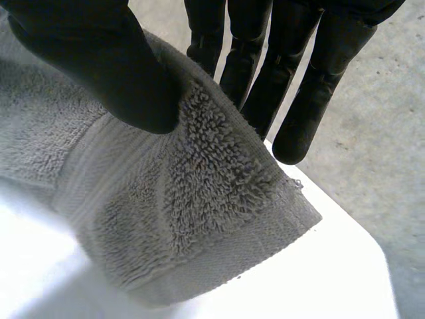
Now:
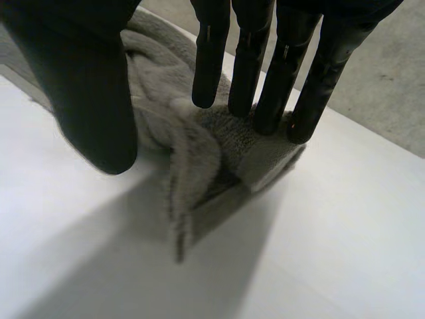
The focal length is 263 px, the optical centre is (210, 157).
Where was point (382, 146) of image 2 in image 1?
[326, 208]
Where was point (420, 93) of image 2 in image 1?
[368, 167]
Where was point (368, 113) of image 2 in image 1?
[322, 173]
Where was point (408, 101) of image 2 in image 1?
[357, 172]
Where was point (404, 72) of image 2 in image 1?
[357, 145]
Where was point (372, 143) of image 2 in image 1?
[317, 203]
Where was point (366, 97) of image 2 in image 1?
[323, 159]
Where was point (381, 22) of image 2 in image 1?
[345, 97]
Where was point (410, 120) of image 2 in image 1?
[356, 189]
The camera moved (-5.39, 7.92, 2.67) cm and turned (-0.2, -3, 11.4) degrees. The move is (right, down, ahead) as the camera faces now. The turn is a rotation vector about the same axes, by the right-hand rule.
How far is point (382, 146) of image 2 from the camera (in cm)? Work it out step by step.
In image 1: (326, 208)
Lens distortion: small
Corrected for the turn = (326, 208) rotated by (0.2, 3, -11.4) degrees = (351, 182)
Shift in y = 182 - 146 = 36 px
Pixels from centre = 182 - 157 = 25 px
Depth = (focal length * move down - pixels from centre * move ahead) / shift = (263 * 7.92 - 25 * 2.67) / 36 = (2082.96 - 66.75) / 36 = 2016.21 / 36 = 56.0 cm
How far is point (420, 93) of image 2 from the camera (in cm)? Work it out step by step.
In image 1: (368, 167)
Lens distortion: small
Corrected for the turn = (368, 167) rotated by (0.2, 3, -11.4) degrees = (386, 133)
Shift in y = 133 - 93 = 40 px
Pixels from centre = 133 - 157 = -24 px
Depth = (focal length * move down - pixels from centre * move ahead) / shift = (263 * 7.92 - (-24) * 2.67) / 40 = (2082.96 - (-64.08)) / 40 = 2147.04 / 40 = 53.7 cm
